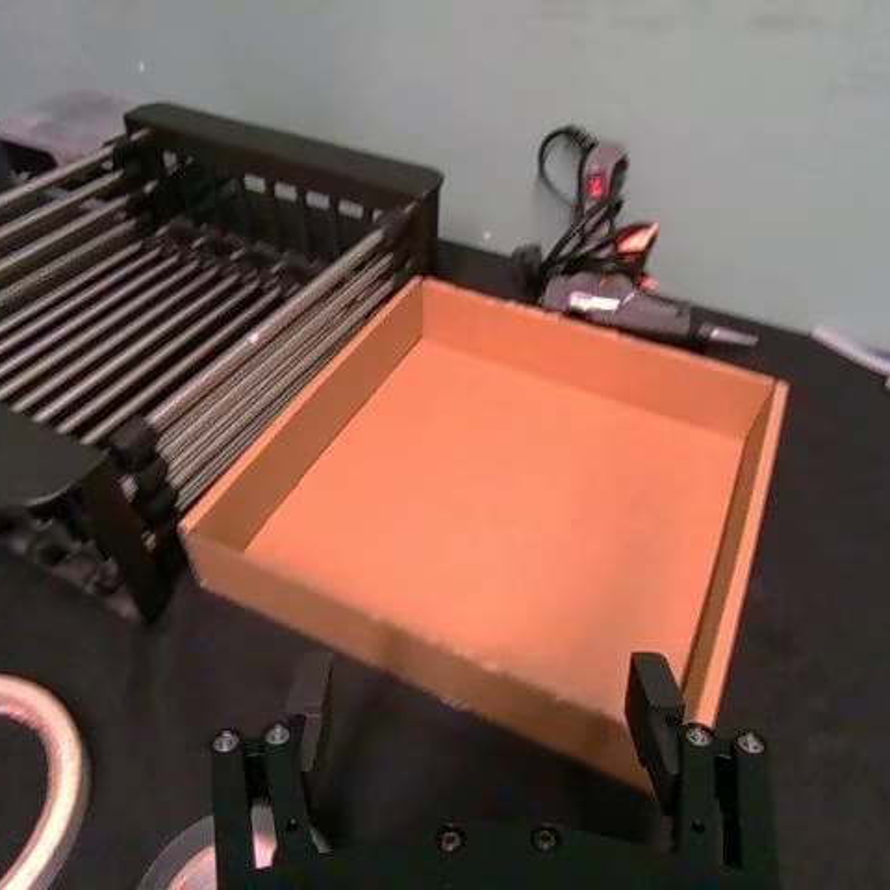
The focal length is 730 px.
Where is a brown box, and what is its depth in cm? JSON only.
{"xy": [508, 499], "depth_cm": 34.3}
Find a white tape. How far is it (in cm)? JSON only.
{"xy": [17, 699], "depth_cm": 25.7}
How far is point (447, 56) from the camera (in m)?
0.44
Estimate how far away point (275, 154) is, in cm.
40.8
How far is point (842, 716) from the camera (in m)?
0.27
